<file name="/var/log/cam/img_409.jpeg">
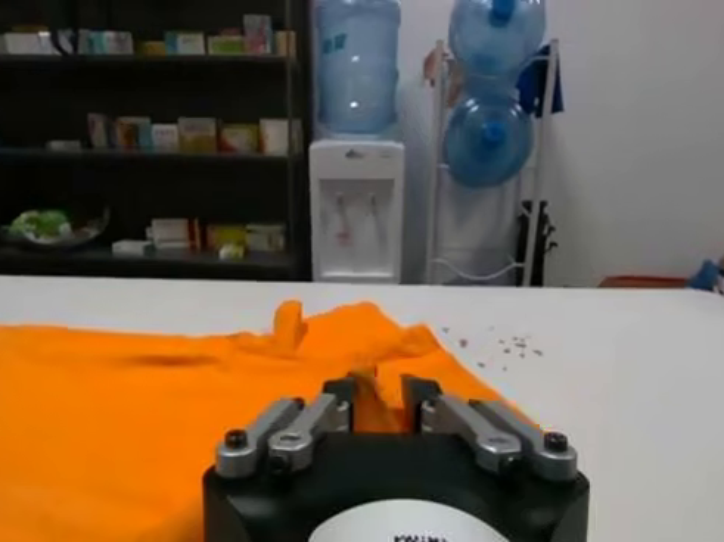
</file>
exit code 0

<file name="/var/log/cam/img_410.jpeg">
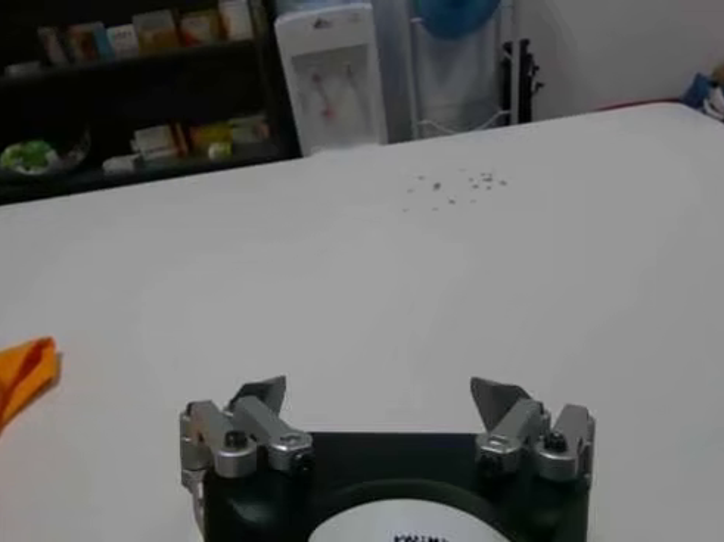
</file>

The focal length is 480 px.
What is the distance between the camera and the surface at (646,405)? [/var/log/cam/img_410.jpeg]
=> Its depth is about 0.3 m.
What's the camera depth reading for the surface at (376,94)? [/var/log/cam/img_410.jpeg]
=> Maybe 1.6 m.
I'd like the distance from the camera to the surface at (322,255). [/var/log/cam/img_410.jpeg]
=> 0.4 m.
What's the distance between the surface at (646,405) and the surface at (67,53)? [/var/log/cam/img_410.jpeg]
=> Looks like 2.1 m.
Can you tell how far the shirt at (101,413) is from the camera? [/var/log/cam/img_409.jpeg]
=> It's roughly 0.4 m from the lens.
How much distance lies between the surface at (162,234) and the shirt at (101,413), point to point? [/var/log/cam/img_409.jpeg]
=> Roughly 1.6 m in a straight line.
